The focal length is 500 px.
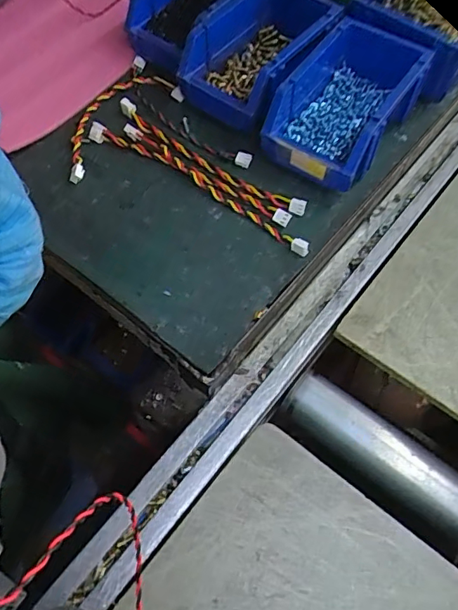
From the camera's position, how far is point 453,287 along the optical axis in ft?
1.563

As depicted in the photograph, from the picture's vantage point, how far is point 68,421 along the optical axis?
2.685 feet

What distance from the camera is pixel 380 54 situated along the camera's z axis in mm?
525

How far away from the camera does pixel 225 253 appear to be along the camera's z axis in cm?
47.2

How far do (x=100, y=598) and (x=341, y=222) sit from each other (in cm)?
37.4

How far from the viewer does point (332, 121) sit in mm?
544

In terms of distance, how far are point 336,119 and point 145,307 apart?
0.976 feet

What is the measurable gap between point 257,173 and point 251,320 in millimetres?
170

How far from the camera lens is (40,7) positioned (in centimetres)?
60.0

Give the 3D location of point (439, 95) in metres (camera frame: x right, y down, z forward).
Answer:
(0.248, -0.246, 0.585)

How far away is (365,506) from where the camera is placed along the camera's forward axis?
38.1 centimetres

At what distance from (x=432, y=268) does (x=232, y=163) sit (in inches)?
9.04

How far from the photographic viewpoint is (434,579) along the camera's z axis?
356 mm

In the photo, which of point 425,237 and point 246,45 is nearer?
point 425,237

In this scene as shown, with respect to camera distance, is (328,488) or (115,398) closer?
(328,488)

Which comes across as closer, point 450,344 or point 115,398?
point 450,344

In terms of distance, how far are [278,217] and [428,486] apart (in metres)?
0.269

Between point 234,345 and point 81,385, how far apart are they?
1.566 feet

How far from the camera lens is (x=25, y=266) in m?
0.237

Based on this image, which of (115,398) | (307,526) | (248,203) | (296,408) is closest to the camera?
(307,526)

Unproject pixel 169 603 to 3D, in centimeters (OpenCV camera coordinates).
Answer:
(-4.2, 20.7, 34.8)

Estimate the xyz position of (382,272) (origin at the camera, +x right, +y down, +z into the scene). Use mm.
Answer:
(148, -31, 481)

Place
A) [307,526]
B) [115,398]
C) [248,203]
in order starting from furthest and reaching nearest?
[115,398]
[248,203]
[307,526]
